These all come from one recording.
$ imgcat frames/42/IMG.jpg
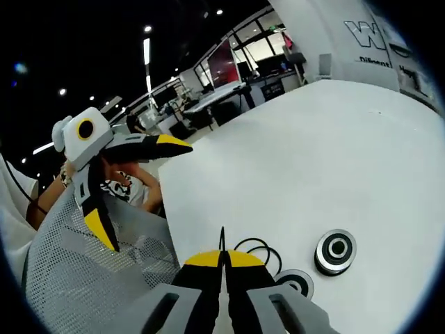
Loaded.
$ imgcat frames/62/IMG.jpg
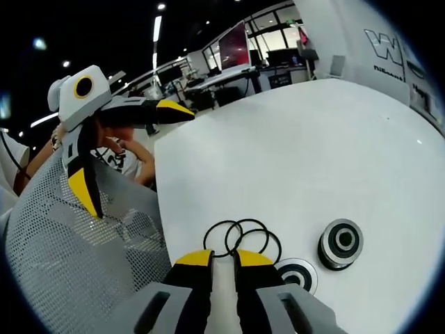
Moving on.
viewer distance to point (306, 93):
17 inches.
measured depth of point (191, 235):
6 inches.
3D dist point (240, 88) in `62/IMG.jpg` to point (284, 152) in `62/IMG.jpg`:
89 inches.
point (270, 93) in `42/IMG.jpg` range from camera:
71 inches.
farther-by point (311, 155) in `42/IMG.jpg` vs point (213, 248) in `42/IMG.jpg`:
2 inches.
